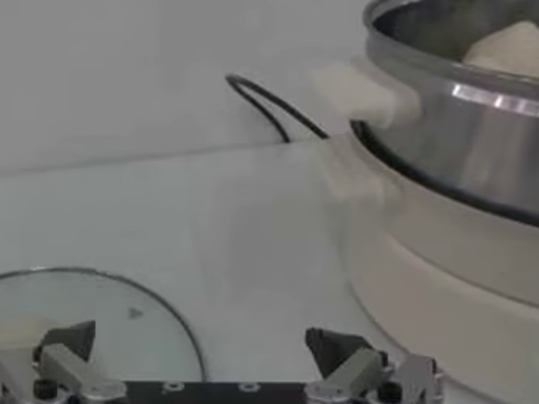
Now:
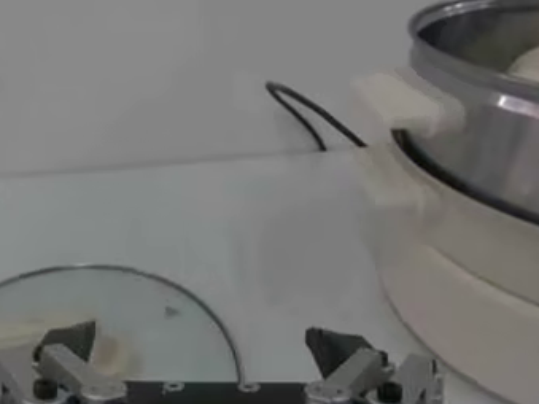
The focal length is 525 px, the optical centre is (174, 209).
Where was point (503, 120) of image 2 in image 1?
[458, 109]
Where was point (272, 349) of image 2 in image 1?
[241, 349]
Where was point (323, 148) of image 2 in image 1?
[286, 141]
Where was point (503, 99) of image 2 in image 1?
[457, 88]
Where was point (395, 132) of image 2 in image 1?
[353, 123]
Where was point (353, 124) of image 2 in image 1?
[315, 116]
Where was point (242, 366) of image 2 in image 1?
[207, 367]
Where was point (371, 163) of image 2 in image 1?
[332, 154]
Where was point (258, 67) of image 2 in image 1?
[218, 60]
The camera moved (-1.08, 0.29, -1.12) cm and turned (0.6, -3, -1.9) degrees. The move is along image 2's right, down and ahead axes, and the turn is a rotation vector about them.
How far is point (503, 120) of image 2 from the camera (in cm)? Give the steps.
Same point in image 1: (458, 109)
Lens distortion: small
With the camera's turn undone = (458, 109) rotated by (-0.6, 3, 1.9) degrees = (497, 122)
Parallax in x = 497 - 503 = -6 px, too small to triangulate
Depth ≈ 28.7 cm
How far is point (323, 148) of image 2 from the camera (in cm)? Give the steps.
Same point in image 1: (286, 141)
Lens distortion: small
With the camera's turn undone = (286, 141) rotated by (-0.6, 3, 1.9) degrees = (317, 150)
Parallax in x = 317 - 323 = -6 px, too small to triangulate
Depth ≈ 69.4 cm
